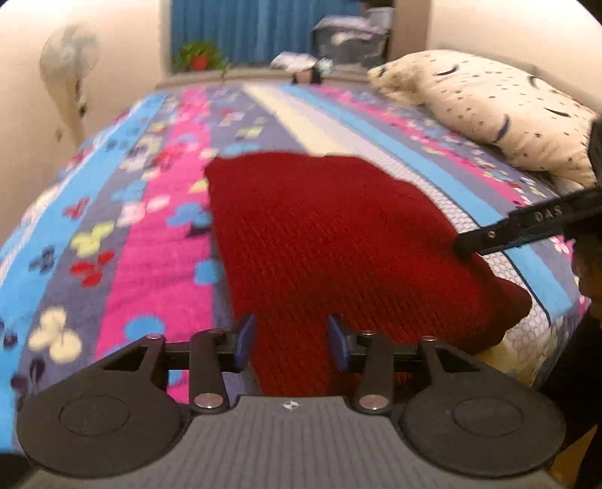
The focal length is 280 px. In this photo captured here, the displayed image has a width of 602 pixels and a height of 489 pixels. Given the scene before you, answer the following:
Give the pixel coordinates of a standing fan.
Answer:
(69, 63)

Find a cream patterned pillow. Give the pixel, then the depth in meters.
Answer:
(489,109), 0.768 meters

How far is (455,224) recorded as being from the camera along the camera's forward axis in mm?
388

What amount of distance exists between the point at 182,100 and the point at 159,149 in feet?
2.253

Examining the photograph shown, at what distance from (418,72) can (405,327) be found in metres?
1.491

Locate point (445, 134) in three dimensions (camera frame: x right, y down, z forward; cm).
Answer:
(61.4, -47.6, 94.7)

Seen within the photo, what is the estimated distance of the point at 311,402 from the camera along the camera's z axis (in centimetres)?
6.0

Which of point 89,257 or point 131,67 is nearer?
point 89,257

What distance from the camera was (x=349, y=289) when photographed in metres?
0.176

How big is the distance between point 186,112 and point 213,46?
58.55 inches

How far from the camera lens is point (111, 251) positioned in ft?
0.959

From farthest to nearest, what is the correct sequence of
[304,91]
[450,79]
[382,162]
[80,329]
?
[304,91], [450,79], [382,162], [80,329]

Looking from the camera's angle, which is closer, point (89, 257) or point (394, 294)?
point (394, 294)

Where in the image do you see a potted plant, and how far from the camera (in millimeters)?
[199, 56], 1716 millimeters

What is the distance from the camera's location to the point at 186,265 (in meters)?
0.289

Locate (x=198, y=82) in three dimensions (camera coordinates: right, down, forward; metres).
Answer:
(-0.709, -1.250, 1.711)

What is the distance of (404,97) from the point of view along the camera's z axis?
1346 mm

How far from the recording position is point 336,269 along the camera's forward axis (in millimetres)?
185

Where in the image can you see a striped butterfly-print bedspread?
[150,210]

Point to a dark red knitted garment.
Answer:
(331, 240)

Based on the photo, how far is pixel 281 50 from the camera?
84.62 inches

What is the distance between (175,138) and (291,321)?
0.642 m
